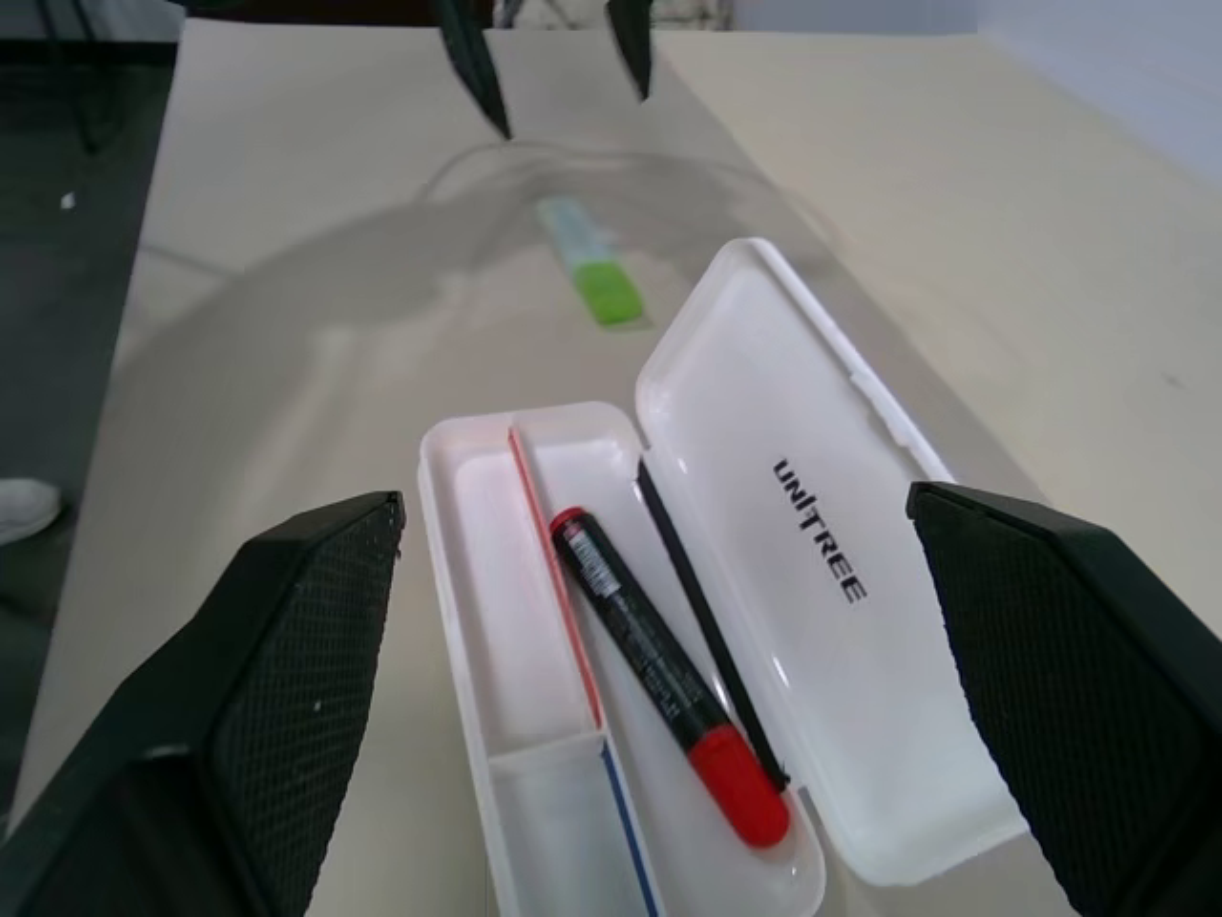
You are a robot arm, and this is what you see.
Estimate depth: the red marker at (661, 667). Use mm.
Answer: approximately 232mm
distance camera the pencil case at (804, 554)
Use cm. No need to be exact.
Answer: approximately 23cm
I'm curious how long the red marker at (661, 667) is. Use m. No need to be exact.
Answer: approximately 0.12m
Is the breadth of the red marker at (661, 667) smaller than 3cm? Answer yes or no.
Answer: yes
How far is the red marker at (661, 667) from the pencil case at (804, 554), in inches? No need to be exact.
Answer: approximately 2in
